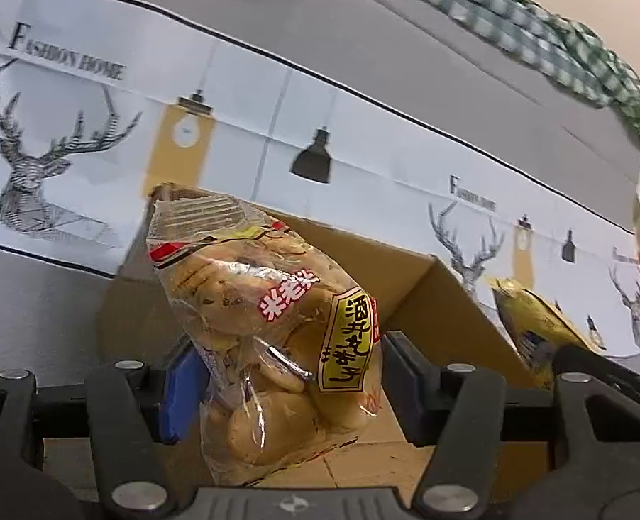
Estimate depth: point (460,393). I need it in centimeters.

9.5

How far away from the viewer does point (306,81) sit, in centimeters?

60.6

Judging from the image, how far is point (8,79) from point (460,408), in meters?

0.525

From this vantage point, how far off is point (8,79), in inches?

17.3

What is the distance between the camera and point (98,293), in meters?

0.408

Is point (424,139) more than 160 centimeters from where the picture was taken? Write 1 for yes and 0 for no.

0

